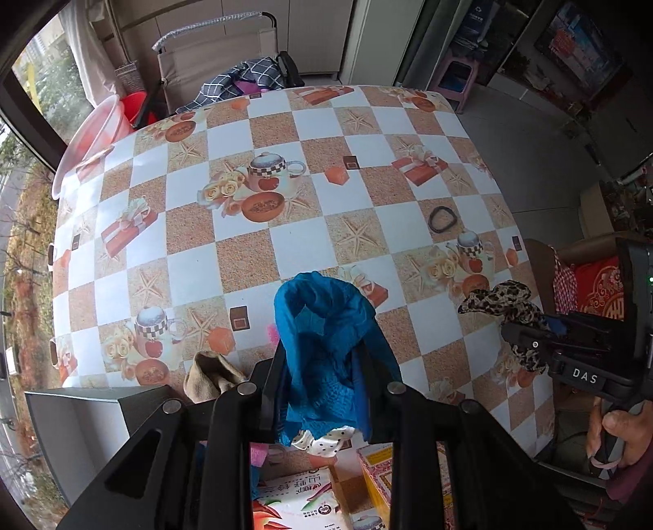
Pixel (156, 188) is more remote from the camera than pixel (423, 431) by 22.0 cm.
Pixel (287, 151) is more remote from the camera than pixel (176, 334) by 6.6 cm.
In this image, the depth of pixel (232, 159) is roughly 29.8 cm.
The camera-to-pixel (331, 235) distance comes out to 28.8 cm.
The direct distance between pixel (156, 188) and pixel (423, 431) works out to 37.6 cm.
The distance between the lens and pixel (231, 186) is 28.9 cm.
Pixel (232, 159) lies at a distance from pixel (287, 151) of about 7.6 cm.
